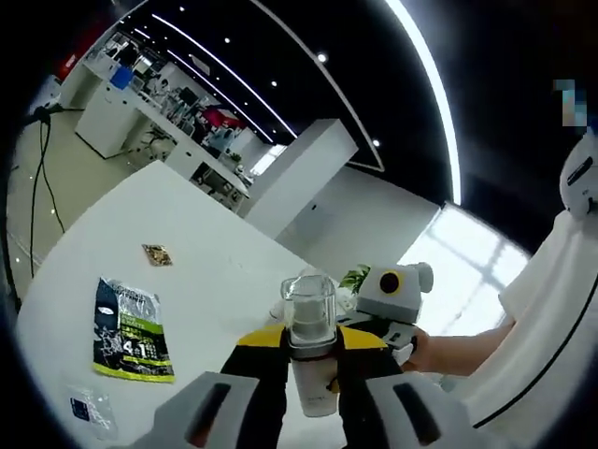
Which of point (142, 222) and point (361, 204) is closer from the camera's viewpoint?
point (142, 222)

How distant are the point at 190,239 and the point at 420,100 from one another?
259.2 cm

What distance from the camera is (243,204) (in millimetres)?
2998

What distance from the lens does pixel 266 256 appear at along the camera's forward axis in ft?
3.106

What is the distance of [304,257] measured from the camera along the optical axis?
11.477 ft

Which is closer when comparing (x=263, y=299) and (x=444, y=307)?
(x=263, y=299)

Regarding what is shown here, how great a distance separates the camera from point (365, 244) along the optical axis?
2978mm

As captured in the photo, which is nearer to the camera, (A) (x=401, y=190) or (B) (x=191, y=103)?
(A) (x=401, y=190)

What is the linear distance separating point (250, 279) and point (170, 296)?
336mm

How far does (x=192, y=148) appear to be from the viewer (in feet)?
6.737

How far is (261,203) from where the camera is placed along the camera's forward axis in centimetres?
281.8

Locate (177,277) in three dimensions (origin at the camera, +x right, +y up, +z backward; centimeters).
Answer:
(-27.4, -8.5, -34.6)

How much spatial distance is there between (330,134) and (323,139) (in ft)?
0.477

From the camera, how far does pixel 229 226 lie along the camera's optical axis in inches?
34.29

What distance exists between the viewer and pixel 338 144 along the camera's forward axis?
9.354 feet

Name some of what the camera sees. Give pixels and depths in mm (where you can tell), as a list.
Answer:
- green packet [133,330]
- worktop [206,243]: 566 mm
- white bottle [310,351]: 90 mm

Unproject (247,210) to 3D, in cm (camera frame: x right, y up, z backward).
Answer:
(-91.3, 40.3, -285.2)

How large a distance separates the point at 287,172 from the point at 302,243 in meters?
1.403
